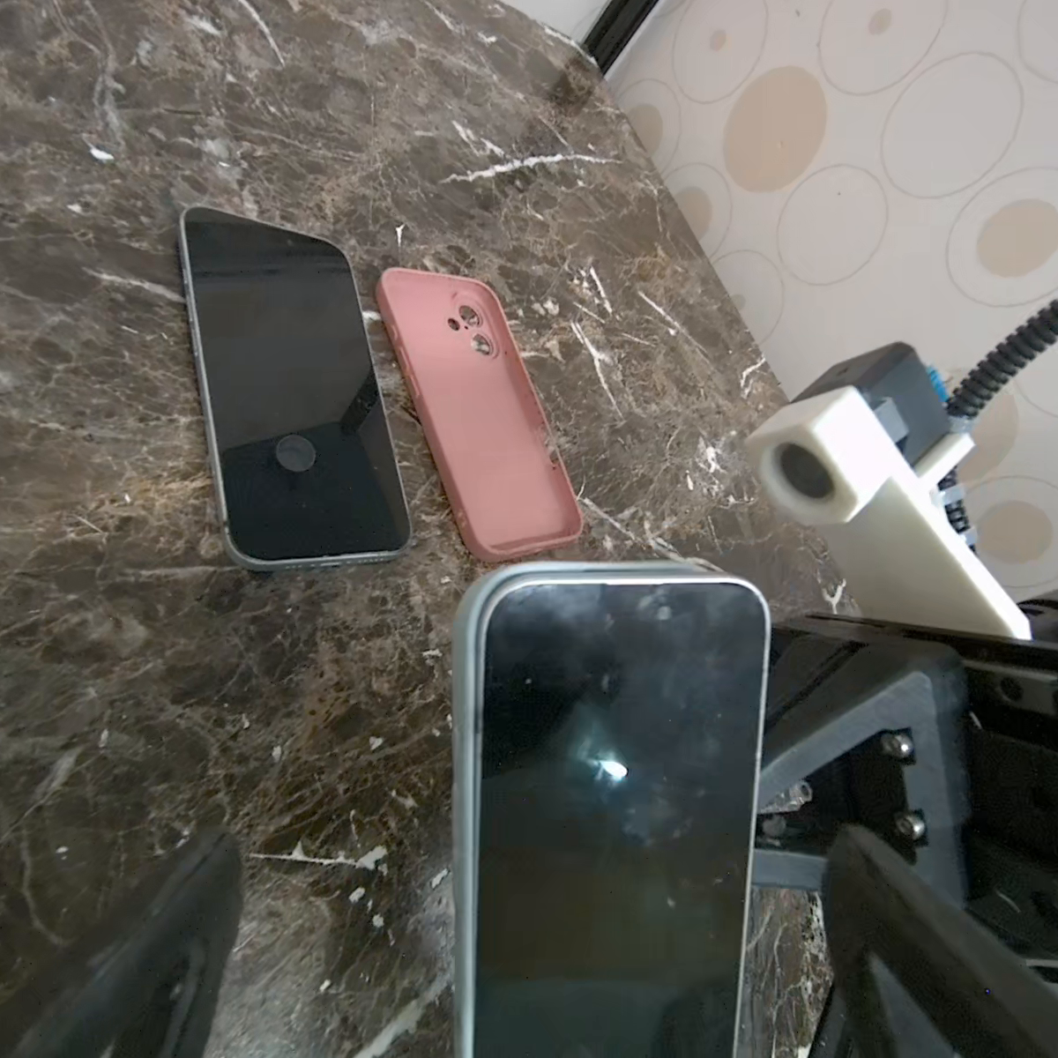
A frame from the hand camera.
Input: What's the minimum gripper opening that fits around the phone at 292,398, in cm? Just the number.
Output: 7.1
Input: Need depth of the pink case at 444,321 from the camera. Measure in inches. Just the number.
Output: 12.5
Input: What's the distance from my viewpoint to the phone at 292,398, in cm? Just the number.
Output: 23.5
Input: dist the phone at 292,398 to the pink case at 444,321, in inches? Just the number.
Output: 4.4
